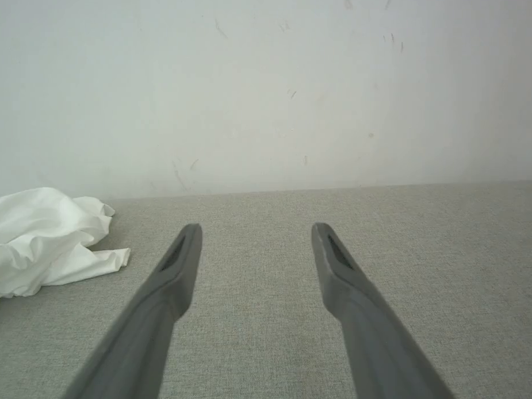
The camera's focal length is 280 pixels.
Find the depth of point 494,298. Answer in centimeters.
Around 25.0 cm
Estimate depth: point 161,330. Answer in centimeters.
Around 7.1 cm
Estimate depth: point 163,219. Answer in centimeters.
Around 38.7 cm
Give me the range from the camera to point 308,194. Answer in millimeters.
Around 439 mm
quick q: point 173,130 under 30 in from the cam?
Yes
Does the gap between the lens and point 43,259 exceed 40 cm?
No
